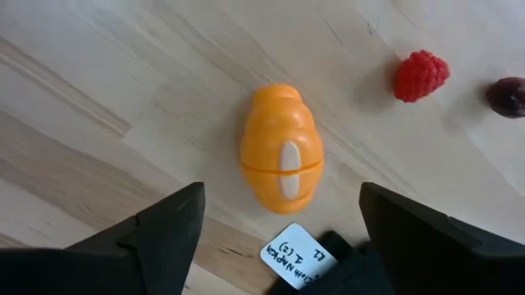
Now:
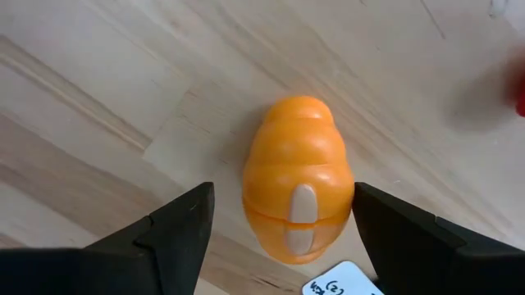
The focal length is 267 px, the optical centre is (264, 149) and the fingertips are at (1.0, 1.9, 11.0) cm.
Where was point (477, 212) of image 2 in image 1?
[382, 174]
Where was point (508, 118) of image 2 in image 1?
[390, 102]
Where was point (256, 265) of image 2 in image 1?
[221, 234]
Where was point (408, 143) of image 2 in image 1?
[329, 122]
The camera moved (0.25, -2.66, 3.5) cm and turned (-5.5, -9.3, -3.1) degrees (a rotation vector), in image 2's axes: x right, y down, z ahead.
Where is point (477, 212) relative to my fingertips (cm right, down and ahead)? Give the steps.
Match in image 1: (382, 174)
Lens distortion: small
With the camera's turn undone = (382, 174) rotated by (5.5, 9.3, 3.1) degrees = (436, 157)
Shift in y = 157 - 212 = -55 px
Pixels from centre = 157 - 149 = 8 px
Depth = (focal length * move down - pixels from centre * move ahead) / shift = (267 * (-2.66) - 8 * 3.5) / (-55) = (-710.22 - 28) / (-55) = -738.22 / (-55) = 13.4 cm
Right of the camera: about 10.9 cm
Down from the camera: about 3.2 cm
From the fingertips = (right, down, depth) - fingertips = (10.9, 3.2, 13.4) - (1.0, 1.9, 11.0) = (9.9, 1.3, 2.4) cm
Would the fingertips close on that exact spot? no
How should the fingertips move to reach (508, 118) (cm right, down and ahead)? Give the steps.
Match in image 1: (390, 102)
Lens distortion: small
With the camera's turn undone = (390, 102) rotated by (5.5, 9.3, 3.1) degrees = (455, 78)
Shift in x = 455 - 508 = -53 px
Pixels from centre = 455 - 264 = 191 px
Depth = (focal length * move right - pixels from centre * move ahead) / shift = (267 * 0.25 - 191 * 3.5) / (-53) = (66.75 - 668.5) / (-53) = -601.75 / (-53) = 11.4 cm
Right of the camera: about 10.6 cm
Down from the camera: about -1.4 cm
From the fingertips = (right, down, depth) - fingertips = (10.6, -1.4, 11.4) - (1.0, 1.9, 11.0) = (9.6, -3.3, 0.4) cm
Would the fingertips close on that exact spot? no
